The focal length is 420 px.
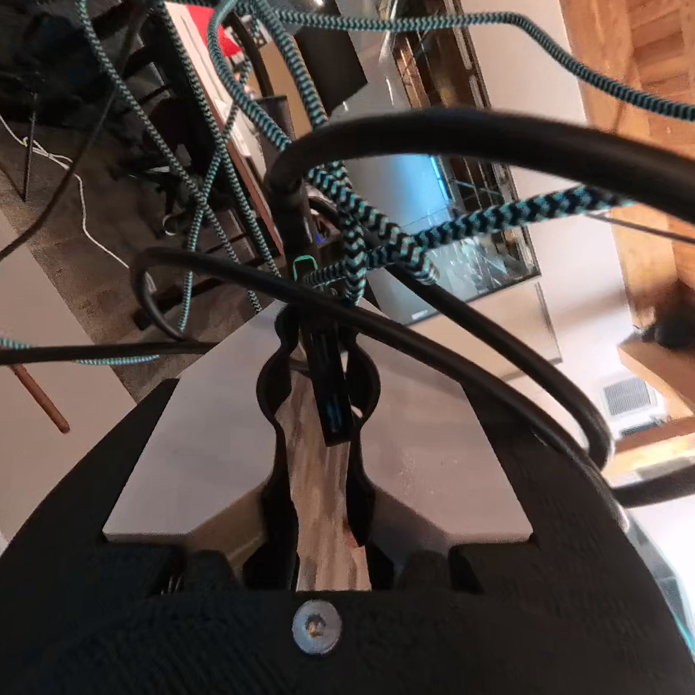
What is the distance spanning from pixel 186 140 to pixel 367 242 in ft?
6.766

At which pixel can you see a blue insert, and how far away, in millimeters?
(333,408), 114 millimeters

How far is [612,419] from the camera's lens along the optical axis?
464.7 centimetres

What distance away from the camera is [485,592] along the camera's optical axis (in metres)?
0.060

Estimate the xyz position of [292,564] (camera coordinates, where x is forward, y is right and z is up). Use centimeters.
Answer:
(15.2, -2.1, -7.7)

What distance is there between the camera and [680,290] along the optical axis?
13.057 feet

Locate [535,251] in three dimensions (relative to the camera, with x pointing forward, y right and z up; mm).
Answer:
(3969, 1676, 885)

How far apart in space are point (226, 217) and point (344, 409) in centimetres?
359.2

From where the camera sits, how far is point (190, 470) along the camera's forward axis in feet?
0.240

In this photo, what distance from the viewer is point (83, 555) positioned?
0.197ft

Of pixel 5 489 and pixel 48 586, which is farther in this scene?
pixel 5 489

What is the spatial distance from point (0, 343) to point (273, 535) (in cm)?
58.0

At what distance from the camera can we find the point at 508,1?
317.9 cm

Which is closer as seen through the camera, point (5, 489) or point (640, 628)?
point (640, 628)

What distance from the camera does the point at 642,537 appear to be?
4.274 metres

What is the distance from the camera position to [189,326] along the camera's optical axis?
250.2cm

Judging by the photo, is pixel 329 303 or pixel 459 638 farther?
pixel 329 303

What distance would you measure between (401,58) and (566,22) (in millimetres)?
1215
